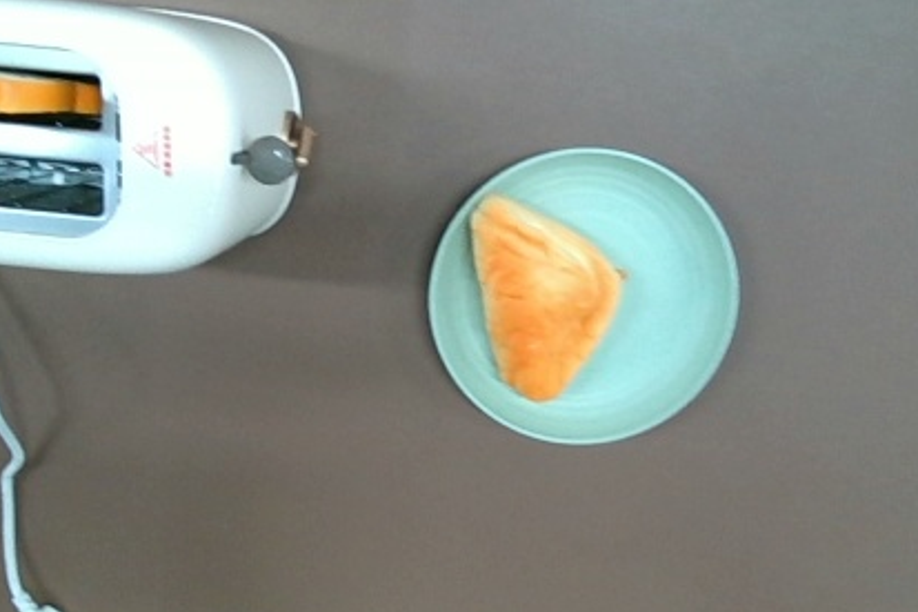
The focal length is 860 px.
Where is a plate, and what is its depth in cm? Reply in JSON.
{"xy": [663, 348], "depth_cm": 58.2}
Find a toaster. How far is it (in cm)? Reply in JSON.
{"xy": [154, 176], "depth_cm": 41.2}
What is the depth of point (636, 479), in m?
0.621
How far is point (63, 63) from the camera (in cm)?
40.4
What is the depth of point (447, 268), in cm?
56.8
